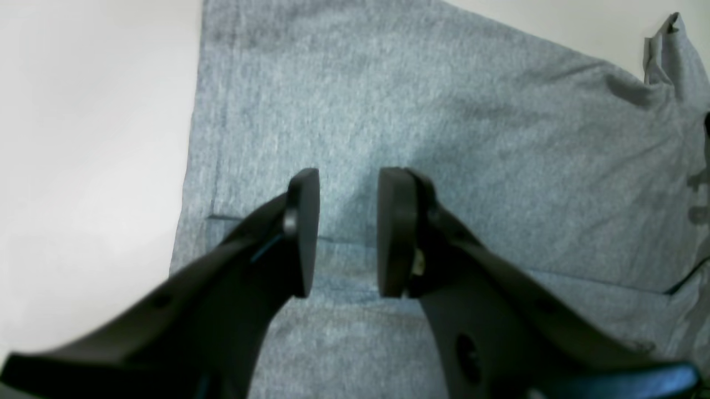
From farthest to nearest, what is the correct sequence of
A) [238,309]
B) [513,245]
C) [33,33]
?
[513,245], [33,33], [238,309]

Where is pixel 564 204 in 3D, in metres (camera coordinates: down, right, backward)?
(0.002, 0.184, -0.271)

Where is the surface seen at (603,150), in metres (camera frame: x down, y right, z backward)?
(-0.049, 0.226, -0.279)

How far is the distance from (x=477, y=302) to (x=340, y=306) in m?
0.164

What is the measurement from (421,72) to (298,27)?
0.302ft

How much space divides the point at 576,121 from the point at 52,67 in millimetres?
378

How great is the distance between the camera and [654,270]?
31.2 cm

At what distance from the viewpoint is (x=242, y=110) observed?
19.2cm

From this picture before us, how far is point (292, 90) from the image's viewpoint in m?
0.199

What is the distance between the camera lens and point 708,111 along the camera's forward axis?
0.321 meters

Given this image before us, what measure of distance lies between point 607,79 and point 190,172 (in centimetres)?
35.8

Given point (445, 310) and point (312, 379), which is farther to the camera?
point (312, 379)

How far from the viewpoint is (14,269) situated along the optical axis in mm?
164

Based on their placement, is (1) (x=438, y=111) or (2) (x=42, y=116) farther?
(1) (x=438, y=111)

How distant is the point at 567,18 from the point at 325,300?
1.023 feet

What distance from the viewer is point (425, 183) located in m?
0.093

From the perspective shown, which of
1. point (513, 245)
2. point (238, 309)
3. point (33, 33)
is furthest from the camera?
point (513, 245)

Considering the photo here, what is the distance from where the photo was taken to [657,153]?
0.300 metres

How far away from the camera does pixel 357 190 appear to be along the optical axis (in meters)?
0.217

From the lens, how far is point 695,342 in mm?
336

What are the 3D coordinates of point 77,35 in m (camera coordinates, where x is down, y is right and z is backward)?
(-0.094, -0.159, -0.166)

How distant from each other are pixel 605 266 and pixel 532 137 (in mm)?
155

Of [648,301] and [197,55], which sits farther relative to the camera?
[648,301]
